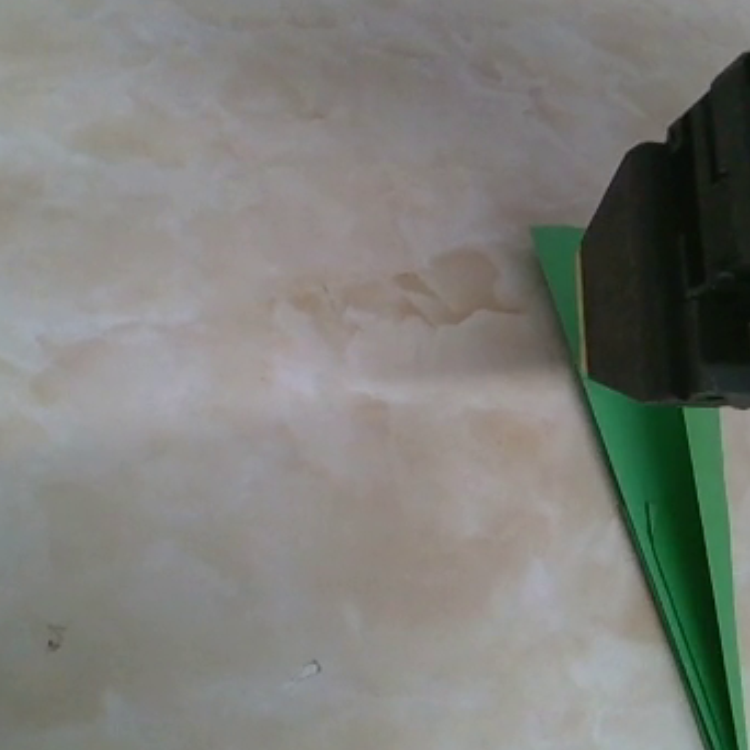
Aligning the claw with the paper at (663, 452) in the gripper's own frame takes 3.2 inches right and 3.3 inches down.
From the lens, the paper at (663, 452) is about 10.8 inches away.
